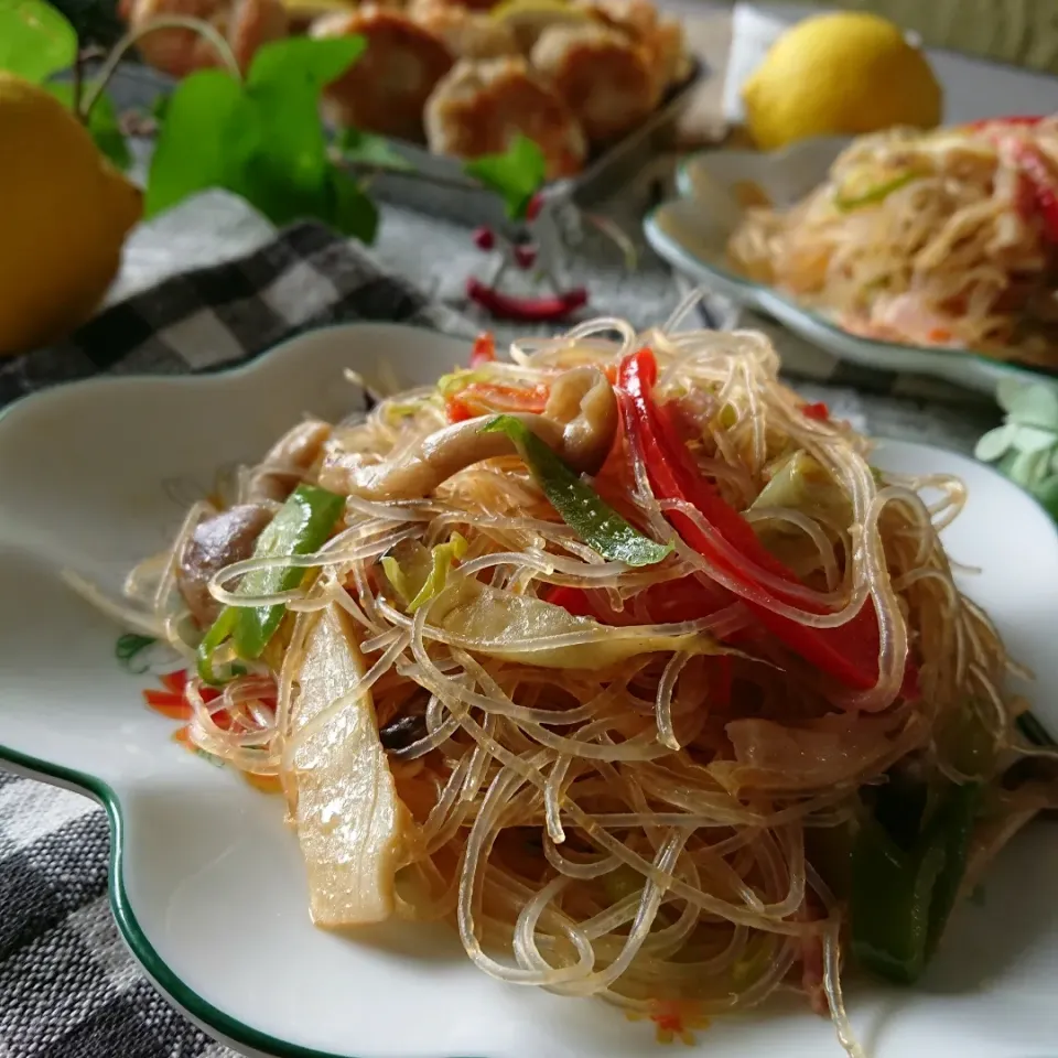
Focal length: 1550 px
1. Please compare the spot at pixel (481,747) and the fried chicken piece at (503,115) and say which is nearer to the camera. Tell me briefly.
the spot at pixel (481,747)
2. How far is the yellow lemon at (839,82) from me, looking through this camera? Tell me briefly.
Maybe 56.1 centimeters.
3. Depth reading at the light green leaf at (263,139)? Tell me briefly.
It's about 48.5 centimeters away.
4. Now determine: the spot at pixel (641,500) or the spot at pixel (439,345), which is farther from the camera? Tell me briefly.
The spot at pixel (439,345) is deeper.
